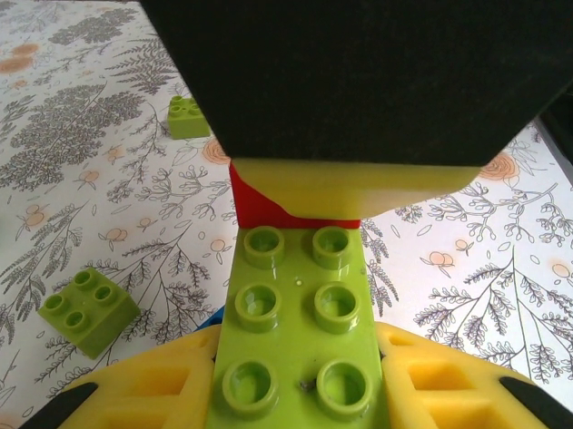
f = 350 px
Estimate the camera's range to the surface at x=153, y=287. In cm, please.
20.1 cm

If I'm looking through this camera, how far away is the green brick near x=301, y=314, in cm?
7.3 cm

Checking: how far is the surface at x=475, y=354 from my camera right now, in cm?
17.1 cm

